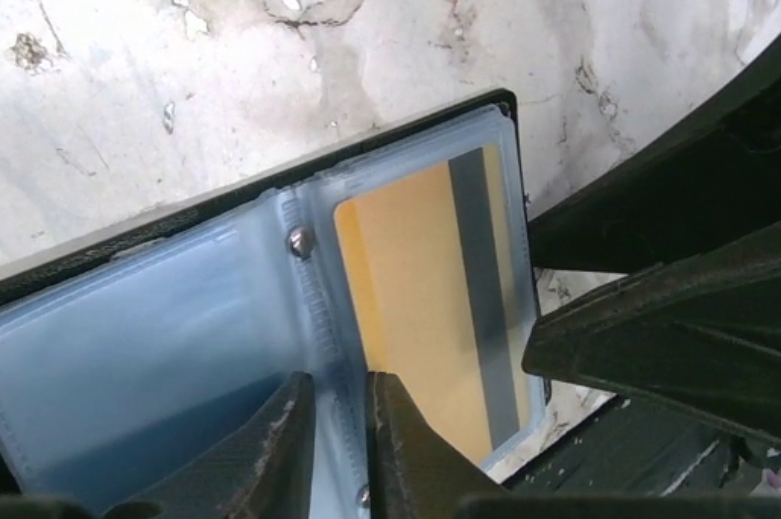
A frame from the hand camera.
The left-right offset of the tan-gold credit card at (424,235) with respect to the end effector is 2 cm to the right.
Moving straight along its axis, the tool tip reaches the level of the tan-gold credit card at (424,235) after 3 cm.
